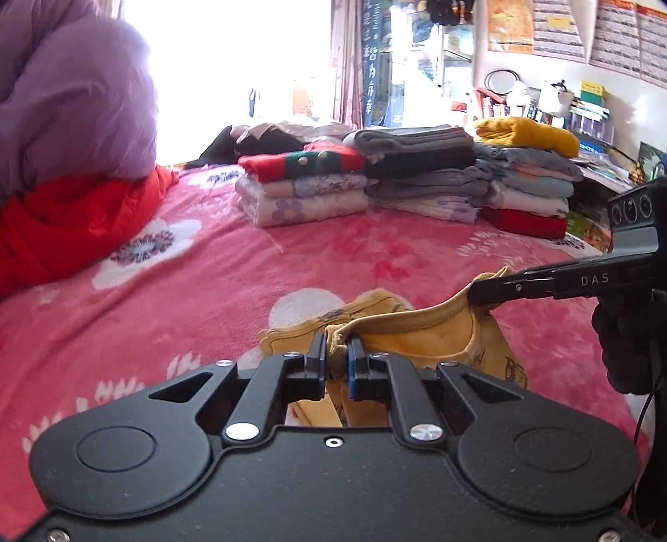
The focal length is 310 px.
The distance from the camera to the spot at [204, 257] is 40.7 cm.
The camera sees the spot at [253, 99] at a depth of 293.9 cm.
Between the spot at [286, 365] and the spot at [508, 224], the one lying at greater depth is the spot at [508, 224].
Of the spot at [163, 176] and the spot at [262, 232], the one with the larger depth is the spot at [163, 176].
